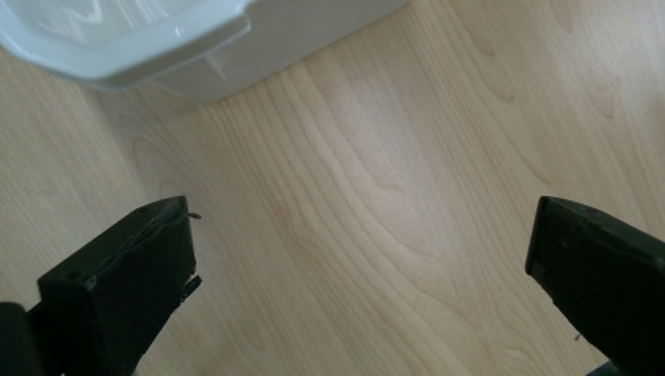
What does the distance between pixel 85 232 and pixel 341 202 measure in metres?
0.156

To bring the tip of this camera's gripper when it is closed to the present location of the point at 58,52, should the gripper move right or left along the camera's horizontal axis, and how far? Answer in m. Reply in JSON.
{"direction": "left", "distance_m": 0.071}

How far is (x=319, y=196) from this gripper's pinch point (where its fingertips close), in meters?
0.107

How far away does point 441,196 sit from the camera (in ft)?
0.750

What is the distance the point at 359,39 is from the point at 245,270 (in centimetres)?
16.2

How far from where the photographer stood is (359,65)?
0.698ft

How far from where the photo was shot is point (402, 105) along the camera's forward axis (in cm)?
21.9

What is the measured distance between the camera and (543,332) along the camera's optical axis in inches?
9.82

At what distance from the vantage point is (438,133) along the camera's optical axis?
0.734 feet

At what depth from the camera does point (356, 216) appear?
223 mm

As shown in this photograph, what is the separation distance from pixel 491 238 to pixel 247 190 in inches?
6.66

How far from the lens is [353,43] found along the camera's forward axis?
21.1 cm

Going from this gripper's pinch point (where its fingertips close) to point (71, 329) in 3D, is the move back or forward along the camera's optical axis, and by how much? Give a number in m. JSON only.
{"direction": "back", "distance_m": 0.056}

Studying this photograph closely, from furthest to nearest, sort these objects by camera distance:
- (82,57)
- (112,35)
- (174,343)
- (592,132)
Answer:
(592,132) → (174,343) → (112,35) → (82,57)

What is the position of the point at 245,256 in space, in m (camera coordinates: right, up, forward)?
(-0.055, -0.044, 0.216)

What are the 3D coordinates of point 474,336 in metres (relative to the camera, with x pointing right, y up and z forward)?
(0.102, -0.106, 0.242)

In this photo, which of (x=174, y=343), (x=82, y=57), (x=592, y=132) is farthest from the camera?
(x=592, y=132)

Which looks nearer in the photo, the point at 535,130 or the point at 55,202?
the point at 55,202

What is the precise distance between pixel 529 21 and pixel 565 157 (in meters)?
0.096

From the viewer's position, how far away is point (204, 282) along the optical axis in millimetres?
215

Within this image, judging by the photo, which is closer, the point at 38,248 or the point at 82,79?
the point at 82,79

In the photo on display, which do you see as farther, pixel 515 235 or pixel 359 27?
pixel 515 235

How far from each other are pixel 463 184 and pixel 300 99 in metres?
0.122

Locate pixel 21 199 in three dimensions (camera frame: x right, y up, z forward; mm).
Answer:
(-181, -7, 197)

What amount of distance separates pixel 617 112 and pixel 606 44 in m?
0.047

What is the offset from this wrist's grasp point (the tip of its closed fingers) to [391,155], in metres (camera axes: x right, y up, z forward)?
(0.030, 0.027, 0.109)

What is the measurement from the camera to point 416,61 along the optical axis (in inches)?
8.55
